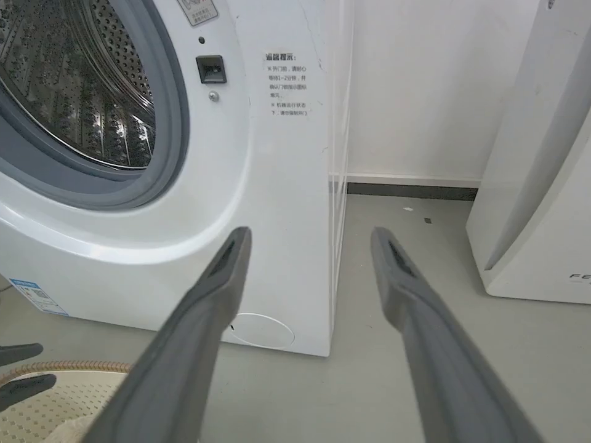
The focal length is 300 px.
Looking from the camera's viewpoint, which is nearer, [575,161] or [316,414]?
[575,161]

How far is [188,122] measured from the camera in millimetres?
298

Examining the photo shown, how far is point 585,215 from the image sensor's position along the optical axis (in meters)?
0.420

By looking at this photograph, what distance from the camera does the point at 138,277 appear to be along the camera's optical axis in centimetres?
45.8

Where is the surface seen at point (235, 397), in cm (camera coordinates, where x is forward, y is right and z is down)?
(50.9, -10.0, 29.5)

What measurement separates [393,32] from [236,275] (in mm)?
710

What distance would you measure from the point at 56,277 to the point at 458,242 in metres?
0.841

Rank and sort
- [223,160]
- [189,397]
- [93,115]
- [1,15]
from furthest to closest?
[93,115] → [1,15] → [223,160] → [189,397]

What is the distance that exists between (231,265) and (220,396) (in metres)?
0.516

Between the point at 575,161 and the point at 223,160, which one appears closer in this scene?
the point at 223,160

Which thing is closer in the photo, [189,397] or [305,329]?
[189,397]

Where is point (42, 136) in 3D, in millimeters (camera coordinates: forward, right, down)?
(446, -373, -126)

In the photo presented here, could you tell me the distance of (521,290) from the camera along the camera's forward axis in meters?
0.570

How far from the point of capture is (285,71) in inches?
8.87

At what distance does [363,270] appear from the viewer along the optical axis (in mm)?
694

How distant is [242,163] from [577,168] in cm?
43.3

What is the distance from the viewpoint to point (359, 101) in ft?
2.408

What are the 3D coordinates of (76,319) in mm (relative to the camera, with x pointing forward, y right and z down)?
(651, -466, 209)

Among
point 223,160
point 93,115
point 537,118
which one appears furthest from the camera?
point 93,115

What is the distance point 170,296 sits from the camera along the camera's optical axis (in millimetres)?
476

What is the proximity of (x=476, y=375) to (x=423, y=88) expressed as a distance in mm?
753

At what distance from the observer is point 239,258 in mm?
96

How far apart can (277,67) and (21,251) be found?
52.5cm
